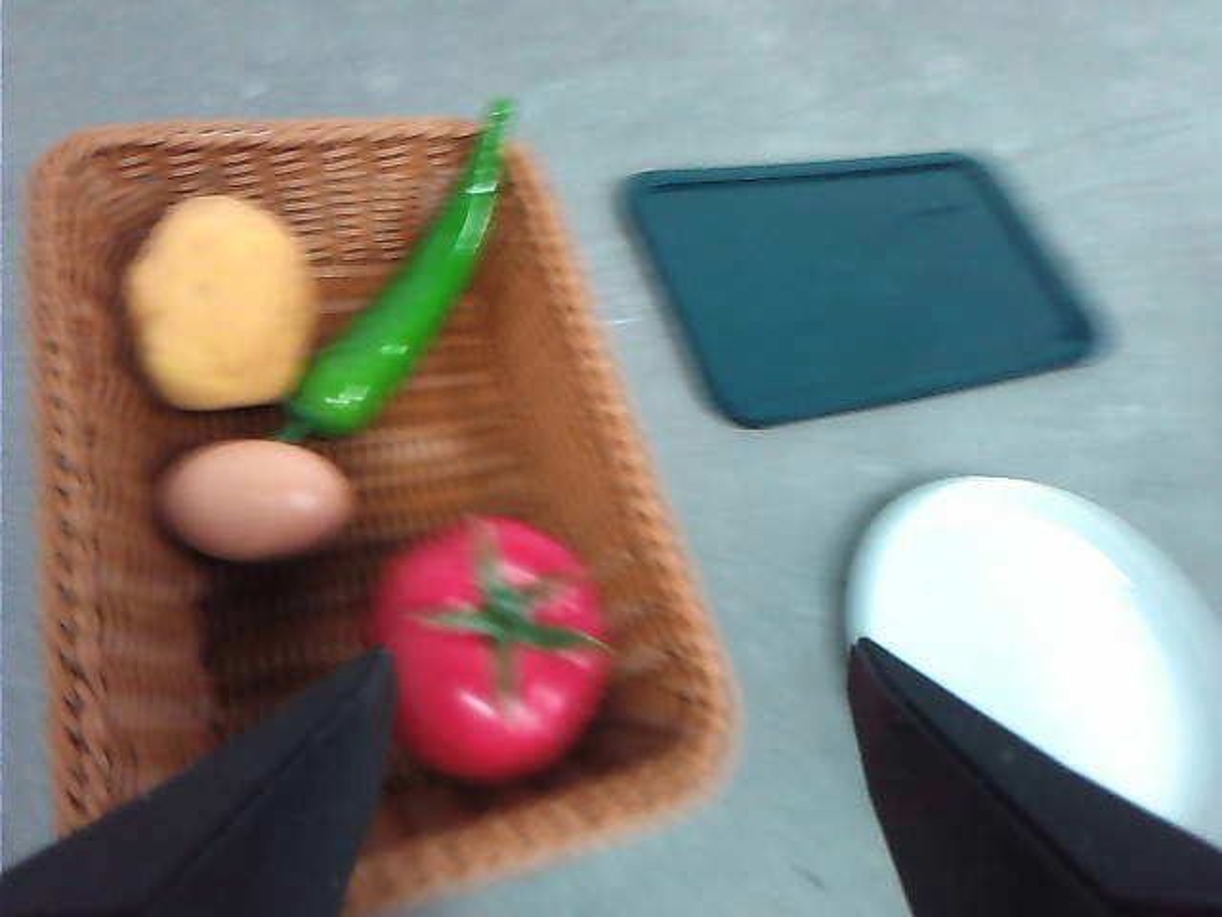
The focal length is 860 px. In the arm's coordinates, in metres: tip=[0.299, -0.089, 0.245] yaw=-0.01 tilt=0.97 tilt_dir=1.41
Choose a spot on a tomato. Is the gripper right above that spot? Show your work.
Tomato: at (485, 612)
Where the gripper would land: (515, 862)
Gap right in the picture ≈ -0.016 m
Gap up in the picture ≈ 0.068 m
Picture right, in the arm's axes = (cos(yaw), sin(yaw)) = (cos(-0.01), sin(-0.01)) = (1.000, -0.010)
Picture up, in the arm's axes = (-sin(yaw), cos(yaw)) = (0.010, 1.000)
Move = gap right × picture right + gap up × picture up = -0.016 × (1.000, -0.010) + 0.068 × (0.010, 1.000) = (-0.015, 0.068) m
Target = tip + move = (0.299, -0.089) + (-0.015, 0.068) = (0.284, -0.021) m
Length of the move = √((-0.015)² + 0.068²) = 0.070 m
Lined up (within 0.02 m)? 0.070 ≥ 0.02, so no
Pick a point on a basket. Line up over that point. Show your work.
Basket: at (176, 648)
Where the gripper would land: (515, 862)
Gap right in the picture ≈ -0.116 m
Gap up in the picture ≈ 0.068 m
Picture right, in the arm's axes = (cos(yaw), sin(yaw)) = (cos(-0.01), sin(-0.01)) = (1.000, -0.010)
Picture up, in the arm's axes = (-sin(yaw), cos(yaw)) = (0.010, 1.000)
Move = gap right × picture right + gap up × picture up = -0.116 × (1.000, -0.010) + 0.068 × (0.010, 1.000) = (-0.115, 0.069) m
Target = tip + move = (0.299, -0.089) + (-0.115, 0.069) = (0.184, -0.020) m
Length of the move = √((-0.115)² + 0.069²) = 0.134 m
Lined up before the move (within 0.02 m)? 0.134 ≥ 0.02, so no
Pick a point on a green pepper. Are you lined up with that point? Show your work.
Green pepper: at (363, 367)
Where the gripper would land: (515, 862)
Gap right in the picture ≈ -0.071 m
Gap up in the picture ≈ 0.176 m
Picture right, in the arm's axes = (cos(yaw), sin(yaw)) = (cos(-0.01), sin(-0.01)) = (1.000, -0.010)
Picture up, in the arm's axes = (-sin(yaw), cos(yaw)) = (0.010, 1.000)
Move = gap right × picture right + gap up × picture up = -0.071 × (1.000, -0.010) + 0.176 × (0.010, 1.000) = (-0.069, 0.177) m
Target = tip + move = (0.299, -0.089) + (-0.069, 0.177) = (0.230, 0.088) m
Length of the move = √((-0.069)² + 0.177²) = 0.190 m
Lined up (within 0.02 m)? 0.190 ≥ 0.02, so no
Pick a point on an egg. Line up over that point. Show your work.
Egg: at (239, 497)
Where the gripper would land: (515, 862)
Gap right in the picture ≈ -0.102 m
Gap up in the picture ≈ 0.112 m
Picture right, in the arm's axes = (cos(yaw), sin(yaw)) = (cos(-0.01), sin(-0.01)) = (1.000, -0.010)
Picture up, in the arm's axes = (-sin(yaw), cos(yaw)) = (0.010, 1.000)
Move = gap right × picture right + gap up × picture up = -0.102 × (1.000, -0.010) + 0.112 × (0.010, 1.000) = (-0.101, 0.113) m
Target = tip + move = (0.299, -0.089) + (-0.101, 0.113) = (0.198, 0.024) m
Length of the move = √((-0.101)² + 0.113²) = 0.152 m
Lined up before the move (within 0.02 m)? 0.152 ≥ 0.02, so no
